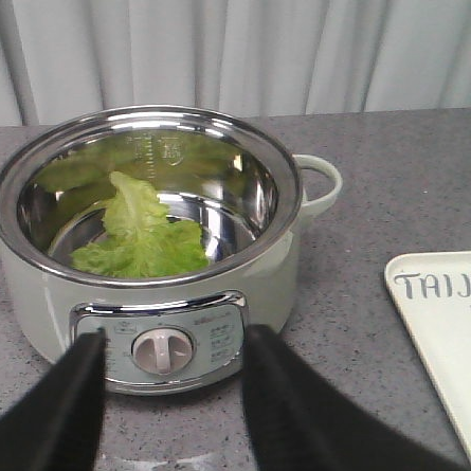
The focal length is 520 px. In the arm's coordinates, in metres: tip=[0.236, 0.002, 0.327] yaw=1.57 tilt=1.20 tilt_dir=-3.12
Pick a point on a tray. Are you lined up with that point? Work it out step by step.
Tray: pixel (456, 299)
Spot straight below the gripper: below the image
Error right in the image: about 0.250 m
Error up in the image: about 0.231 m
Image right, in the arm's axes = (cos(yaw), sin(yaw)) = (cos(1.57), sin(1.57)) = (0.001, 1.000)
Image up, in the arm's axes = (-sin(yaw), cos(yaw)) = (-1.000, 0.001)
Move = error right * image right + error up * image up = 0.250 * (0.001, 1.000) + 0.231 * (-1.000, 0.001) = (-0.231, 0.250) m
New position = tip + move = (0.236, 0.002) + (-0.231, 0.250) = (0.005, 0.252) m
Length of the move = sqrt((-0.231)^2 + 0.250^2) = 0.340 m
Lined up (within 0.02 m)? 0.340 >= 0.02, so no
